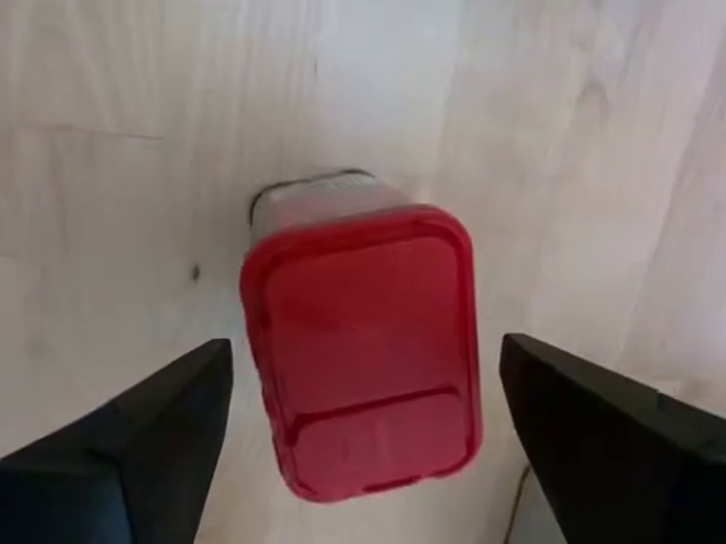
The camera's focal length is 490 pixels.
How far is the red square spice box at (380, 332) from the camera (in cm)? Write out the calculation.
Physical size ≈ 4.7 cm
Edges: (248, 340), (476, 327)
Apparent size = √((476 − 248)² + (340 − 327)²) = 228 px
Depth = focal length × physical size / apparent size = 490 × 4.7 / 228 = 10.1 cm
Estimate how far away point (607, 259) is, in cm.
18.9
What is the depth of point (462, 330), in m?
0.10
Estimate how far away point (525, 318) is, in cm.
19.3
